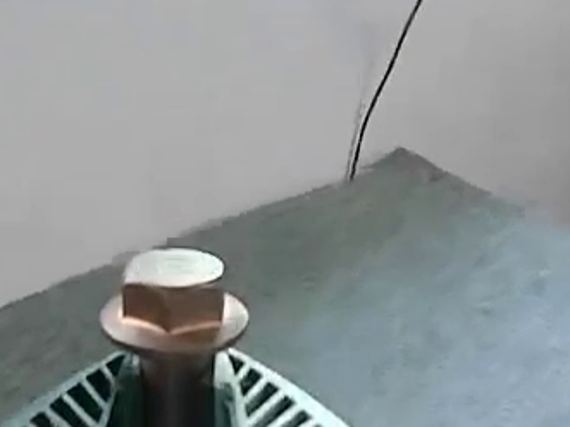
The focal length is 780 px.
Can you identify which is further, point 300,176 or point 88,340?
point 300,176

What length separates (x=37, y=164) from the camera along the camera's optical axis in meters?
0.502

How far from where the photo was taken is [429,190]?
72.8cm

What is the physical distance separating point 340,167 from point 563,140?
43.2cm

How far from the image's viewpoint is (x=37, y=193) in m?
0.509

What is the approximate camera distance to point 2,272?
510 millimetres

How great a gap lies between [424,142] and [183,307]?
0.731 meters

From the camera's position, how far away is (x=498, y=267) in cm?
61.4

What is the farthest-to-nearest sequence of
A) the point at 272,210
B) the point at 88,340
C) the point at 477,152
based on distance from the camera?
the point at 477,152 → the point at 272,210 → the point at 88,340

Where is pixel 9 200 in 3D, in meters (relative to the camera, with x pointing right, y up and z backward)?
(-0.180, 0.009, -0.495)

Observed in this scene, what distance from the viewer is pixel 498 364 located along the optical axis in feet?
1.652

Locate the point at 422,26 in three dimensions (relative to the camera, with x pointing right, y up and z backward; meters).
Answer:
(0.124, 0.170, -0.747)

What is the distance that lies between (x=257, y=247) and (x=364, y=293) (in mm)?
91

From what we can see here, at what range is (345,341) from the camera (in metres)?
0.500

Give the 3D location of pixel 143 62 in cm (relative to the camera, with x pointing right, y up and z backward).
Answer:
(-9.7, 10.4, -53.7)

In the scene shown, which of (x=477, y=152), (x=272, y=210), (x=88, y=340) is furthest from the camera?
(x=477, y=152)

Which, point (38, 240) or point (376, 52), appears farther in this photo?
point (376, 52)

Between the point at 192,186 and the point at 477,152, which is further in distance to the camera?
the point at 477,152

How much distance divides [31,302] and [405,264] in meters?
0.277

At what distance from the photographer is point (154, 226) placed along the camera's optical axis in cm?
60.0

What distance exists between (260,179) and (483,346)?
242 mm

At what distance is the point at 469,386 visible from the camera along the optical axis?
47.8cm

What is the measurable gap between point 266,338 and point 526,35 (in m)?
0.546
